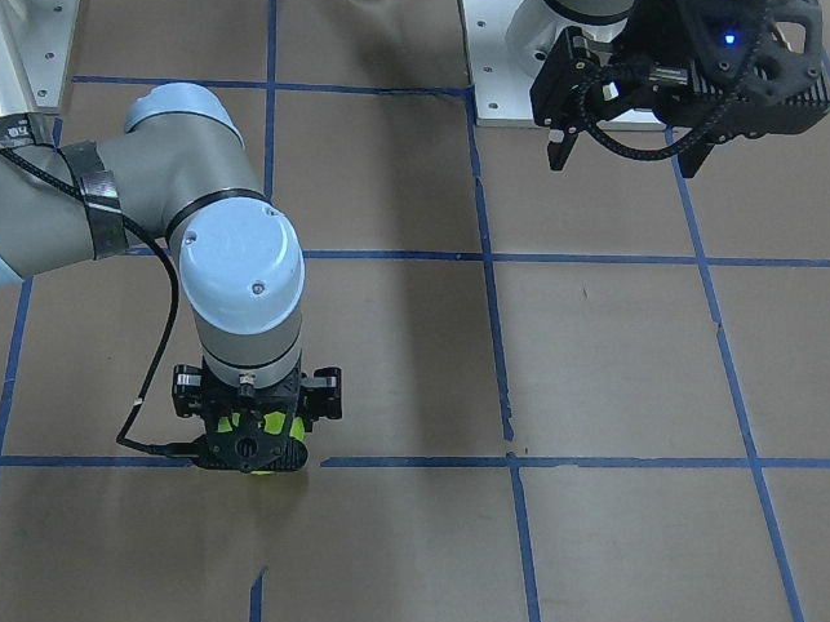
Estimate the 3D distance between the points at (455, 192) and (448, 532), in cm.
39.7
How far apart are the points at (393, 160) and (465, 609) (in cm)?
51.0
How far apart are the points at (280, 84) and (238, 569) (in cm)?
59.0
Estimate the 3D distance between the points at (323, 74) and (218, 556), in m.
0.602
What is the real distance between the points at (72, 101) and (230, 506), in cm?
53.7
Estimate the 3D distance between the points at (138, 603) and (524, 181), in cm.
62.0
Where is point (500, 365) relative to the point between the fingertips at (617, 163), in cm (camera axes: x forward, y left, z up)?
29.8, 2.6, -15.2
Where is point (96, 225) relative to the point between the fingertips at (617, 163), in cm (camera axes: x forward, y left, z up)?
-2.7, 35.2, -4.6
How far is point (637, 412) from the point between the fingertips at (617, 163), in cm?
35.9
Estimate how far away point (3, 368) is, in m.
0.893
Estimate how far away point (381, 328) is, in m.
0.933
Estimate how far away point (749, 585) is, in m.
0.818
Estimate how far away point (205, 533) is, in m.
0.818
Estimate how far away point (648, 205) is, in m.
1.034
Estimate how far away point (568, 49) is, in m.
0.530
